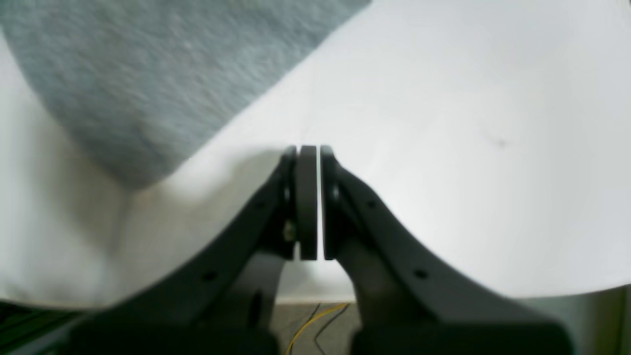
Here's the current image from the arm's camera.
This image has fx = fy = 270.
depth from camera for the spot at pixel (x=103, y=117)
11.8 centimetres
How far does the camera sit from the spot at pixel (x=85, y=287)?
11.2 centimetres
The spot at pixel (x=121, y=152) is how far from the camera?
11.8 centimetres
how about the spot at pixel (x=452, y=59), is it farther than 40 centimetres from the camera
no
